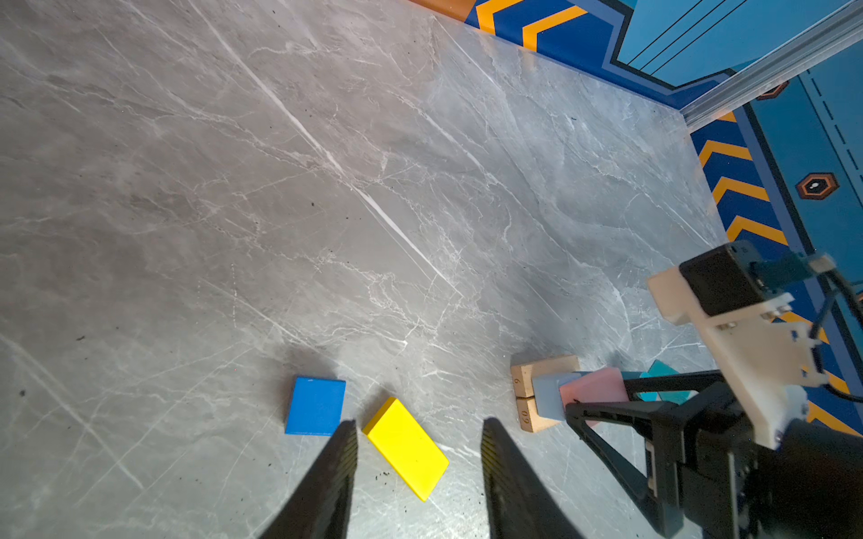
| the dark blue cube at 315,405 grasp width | 1.2 inches |
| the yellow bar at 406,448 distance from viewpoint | 8.3 inches |
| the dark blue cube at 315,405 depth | 7.1 inches |
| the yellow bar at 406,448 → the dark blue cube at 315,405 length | 2.9 inches |
